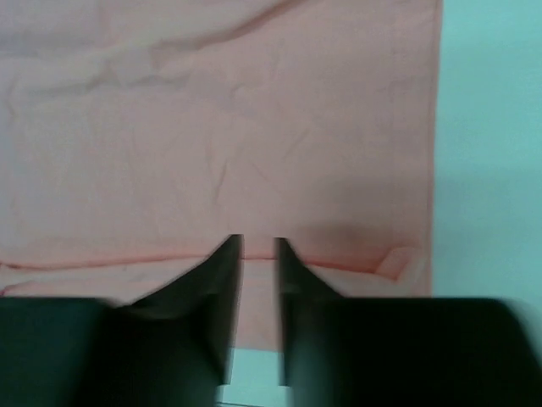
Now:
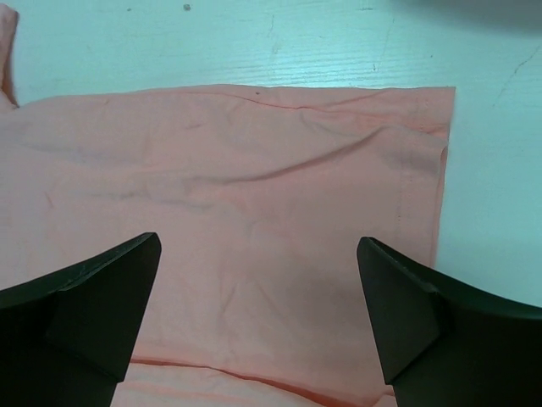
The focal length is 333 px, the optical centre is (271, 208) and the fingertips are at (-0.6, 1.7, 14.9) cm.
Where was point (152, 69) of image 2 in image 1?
out of view
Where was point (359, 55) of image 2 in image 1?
out of view
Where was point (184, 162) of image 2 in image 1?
[147, 30]
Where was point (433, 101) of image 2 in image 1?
out of view
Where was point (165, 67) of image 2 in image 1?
out of view
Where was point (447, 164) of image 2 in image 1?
out of view
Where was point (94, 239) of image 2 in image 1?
[69, 143]
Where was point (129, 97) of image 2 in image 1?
out of view
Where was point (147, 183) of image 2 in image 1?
[112, 65]
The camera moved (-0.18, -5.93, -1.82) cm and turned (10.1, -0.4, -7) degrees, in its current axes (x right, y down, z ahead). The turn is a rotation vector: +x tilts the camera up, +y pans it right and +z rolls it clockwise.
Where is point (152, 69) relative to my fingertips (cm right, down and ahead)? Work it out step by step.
In image 1: out of view, so can't triangulate
Depth by eye ≈ 29.0 cm
Right of the camera ≈ -10.5 cm
Down from the camera ≈ -12.2 cm
From the fingertips = (right, down, depth) − fingertips = (-10.5, -12.2, 29.0) − (-0.6, 1.7, 14.9) = (-9.9, -13.9, 14.1) cm
If I closed now, would that point be between the fingertips? no
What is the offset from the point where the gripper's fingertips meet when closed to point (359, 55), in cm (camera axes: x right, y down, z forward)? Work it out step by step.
In image 1: out of view, so can't triangulate
Depth by eye ≈ 24.7 cm
Right of the camera ≈ 6.6 cm
Down from the camera ≈ -11.5 cm
From the fingertips = (right, down, depth) − fingertips = (6.6, -11.5, 24.7) − (-0.6, 1.7, 14.9) = (7.2, -13.2, 9.8) cm
If I closed now, would that point be between the fingertips? no
